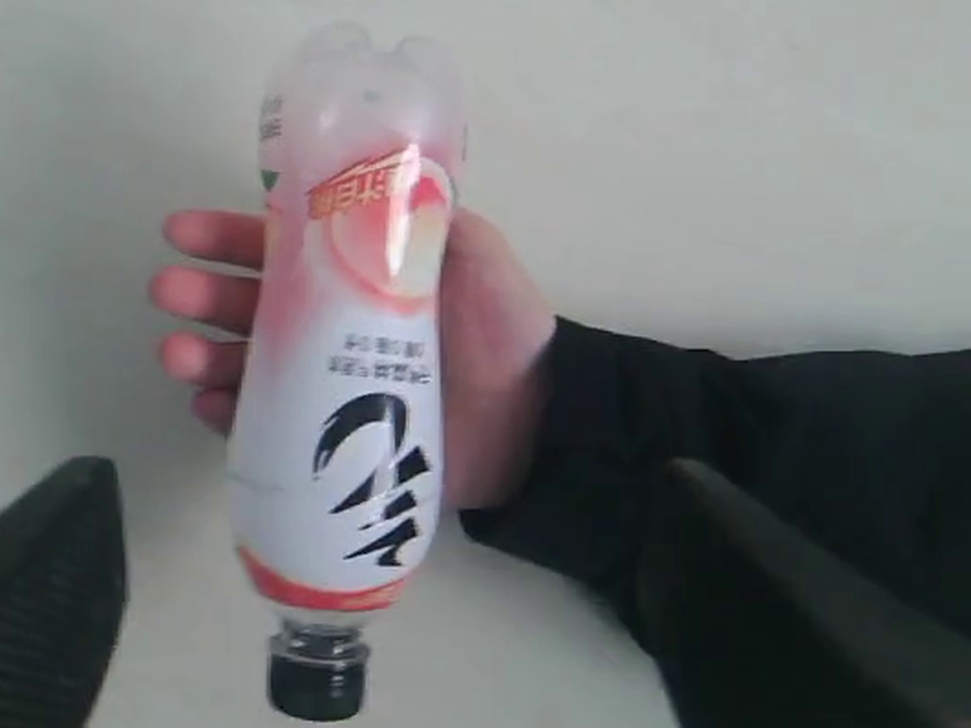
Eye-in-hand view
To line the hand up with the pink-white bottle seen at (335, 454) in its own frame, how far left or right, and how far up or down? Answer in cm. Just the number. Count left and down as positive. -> (1.1, 2.9)
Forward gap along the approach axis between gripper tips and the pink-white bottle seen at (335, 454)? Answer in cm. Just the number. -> 6.6
